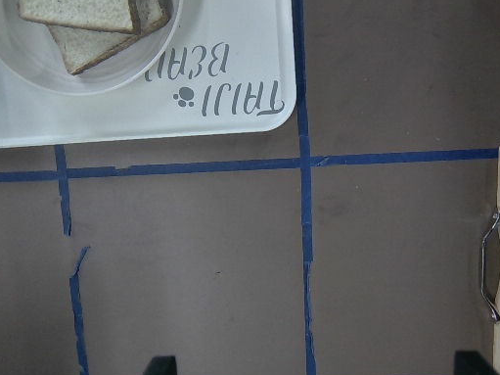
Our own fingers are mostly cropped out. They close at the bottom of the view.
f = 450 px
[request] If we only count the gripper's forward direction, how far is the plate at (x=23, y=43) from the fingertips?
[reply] Still 296 millimetres.
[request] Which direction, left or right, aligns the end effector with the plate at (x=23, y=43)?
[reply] Left, judging by the image.
